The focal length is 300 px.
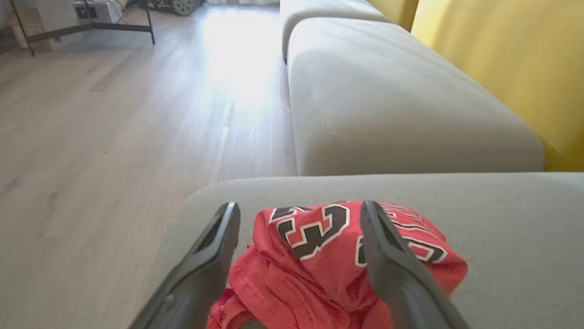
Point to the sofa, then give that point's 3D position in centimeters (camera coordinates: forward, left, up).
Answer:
(395, 100), at (73.9, -25.4, 15.6)

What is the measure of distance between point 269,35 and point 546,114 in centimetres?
198.1

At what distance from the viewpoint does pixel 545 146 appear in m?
0.675

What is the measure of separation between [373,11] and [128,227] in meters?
1.525

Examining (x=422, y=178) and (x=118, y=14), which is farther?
(x=118, y=14)

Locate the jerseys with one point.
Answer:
[310, 285]

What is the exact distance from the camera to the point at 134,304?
67.2 centimetres

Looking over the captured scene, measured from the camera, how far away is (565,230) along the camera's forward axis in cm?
41.2

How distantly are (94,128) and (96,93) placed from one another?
0.336 metres

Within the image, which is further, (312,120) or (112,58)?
(112,58)

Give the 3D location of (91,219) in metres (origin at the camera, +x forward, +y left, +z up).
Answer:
(0.858, 0.563, -0.155)

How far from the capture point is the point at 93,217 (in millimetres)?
866

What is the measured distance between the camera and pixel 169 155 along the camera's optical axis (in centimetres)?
110.3

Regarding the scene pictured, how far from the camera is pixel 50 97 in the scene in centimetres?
141.7

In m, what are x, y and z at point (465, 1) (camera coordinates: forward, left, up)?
(0.989, -0.580, 0.544)

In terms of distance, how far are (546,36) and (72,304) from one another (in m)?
1.240

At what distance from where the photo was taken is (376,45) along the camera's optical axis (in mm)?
1078

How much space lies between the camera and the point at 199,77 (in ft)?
5.414
